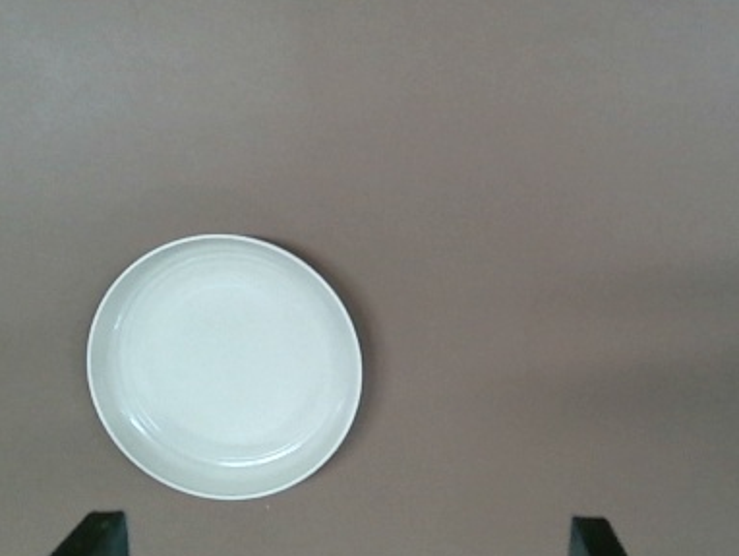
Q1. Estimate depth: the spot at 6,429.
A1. 58.9 centimeters

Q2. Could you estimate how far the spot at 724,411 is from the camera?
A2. 55.1 centimeters

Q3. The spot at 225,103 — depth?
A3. 53.1 centimeters

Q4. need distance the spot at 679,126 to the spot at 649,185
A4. 4.5 centimeters

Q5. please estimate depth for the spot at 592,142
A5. 52.0 centimeters

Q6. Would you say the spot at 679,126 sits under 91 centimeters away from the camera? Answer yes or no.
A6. yes

